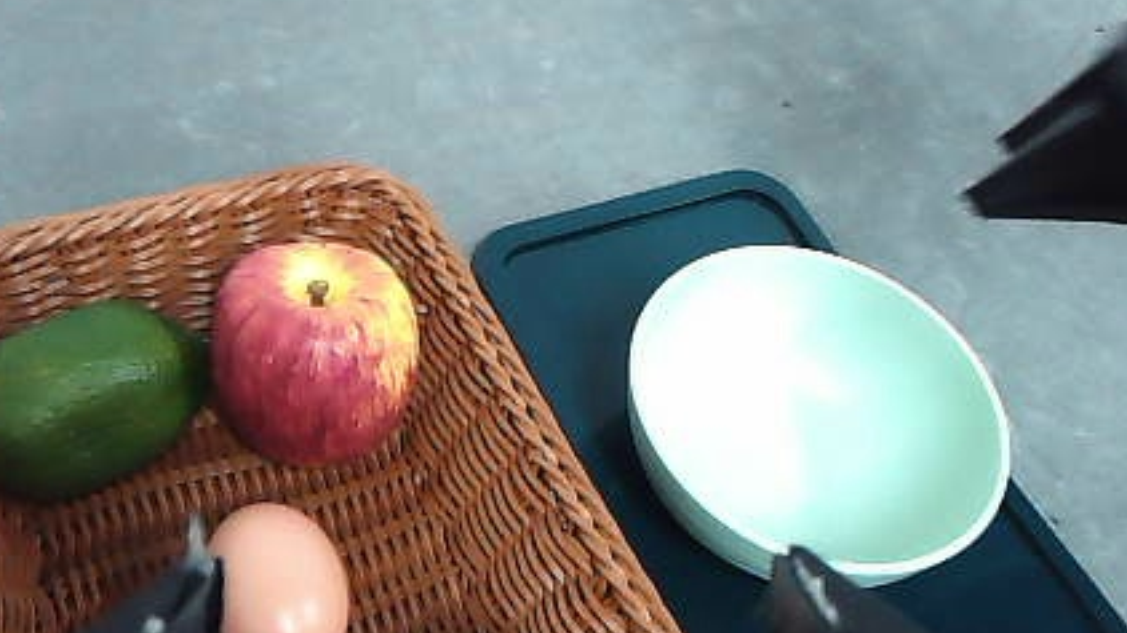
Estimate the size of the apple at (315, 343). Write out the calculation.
Actual size ≈ 7.6 cm
Edges: (315, 241), (315, 463)
Apparent size = 463 - 241 = 222 px
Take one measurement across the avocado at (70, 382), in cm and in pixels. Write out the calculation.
Actual size ≈ 5.6 cm
Edges: (44, 320), (112, 480)
Apparent size = √((112 - 44)² + (480 - 320)²) = 174 px
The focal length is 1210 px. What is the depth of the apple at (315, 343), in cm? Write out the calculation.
Distance = focal length × actual size / apparent size = 1210 × 7.6 / 222 = 41.4 cm
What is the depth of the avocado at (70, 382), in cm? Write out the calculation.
Distance = focal length × actual size / apparent size = 1210 × 5.6 / 174 = 38.9 cm
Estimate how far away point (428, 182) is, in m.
0.551
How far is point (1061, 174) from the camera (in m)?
0.430
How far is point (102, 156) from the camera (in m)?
0.528
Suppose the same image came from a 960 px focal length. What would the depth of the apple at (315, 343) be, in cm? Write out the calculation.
Distance = focal length × actual size / apparent size = 960 × 7.6 / 222 = 32.9 cm
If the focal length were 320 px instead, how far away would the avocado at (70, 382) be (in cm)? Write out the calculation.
Distance = focal length × actual size / apparent size = 320 × 5.6 / 174 = 10.3 cm
